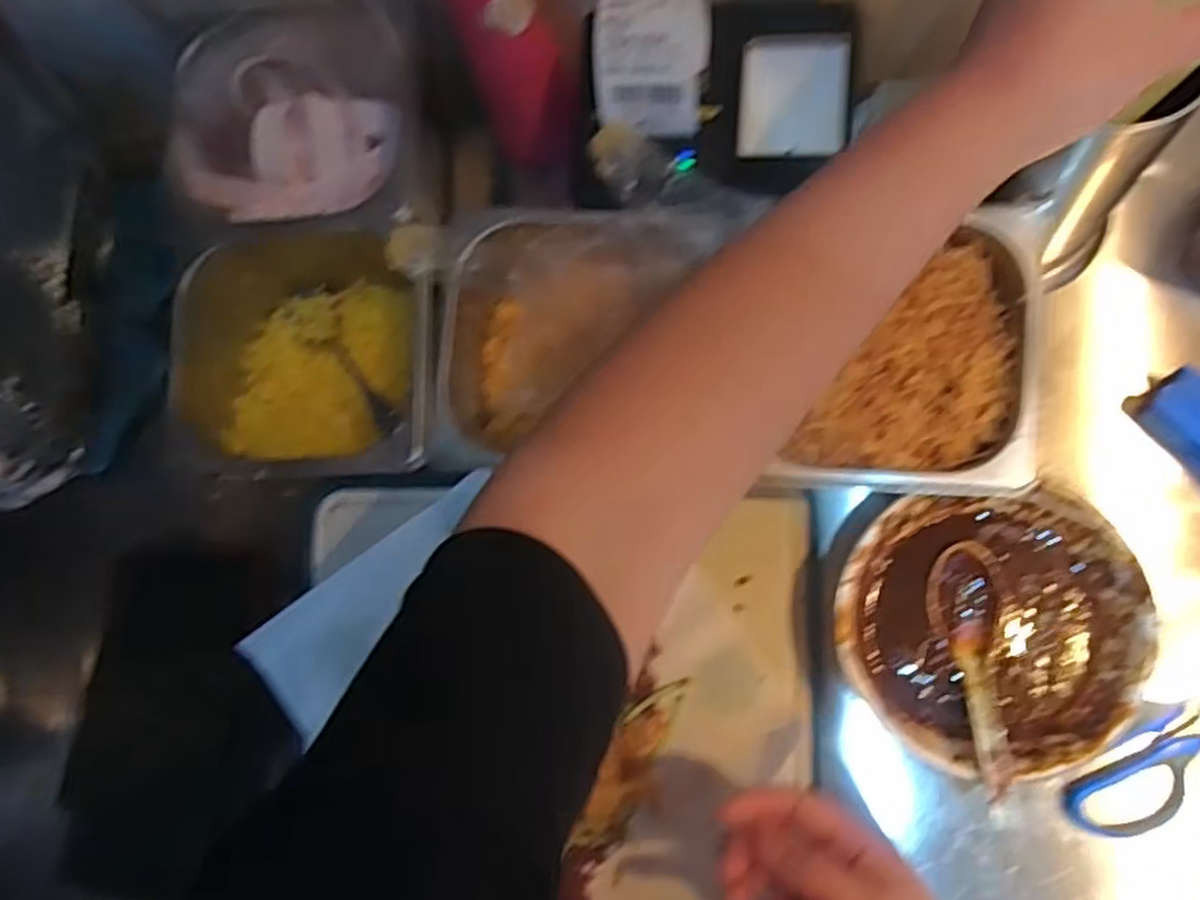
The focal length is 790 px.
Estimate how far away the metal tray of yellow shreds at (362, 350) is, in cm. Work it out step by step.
Endpoints: (170, 350), (428, 350)
True span ≈ 17.0 cm
Span in the image = 428 − 170 = 258 px
Depth = focal length × true span / span in the image = 790 × 17.0 / 258 = 52.1 cm
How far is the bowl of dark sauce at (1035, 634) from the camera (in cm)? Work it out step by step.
Endpoints: (833, 630), (1158, 630)
True span ≈ 19.7 cm
Span in the image = 1158 − 833 = 325 px
Depth = focal length × true span / span in the image = 790 × 19.7 / 325 = 47.9 cm
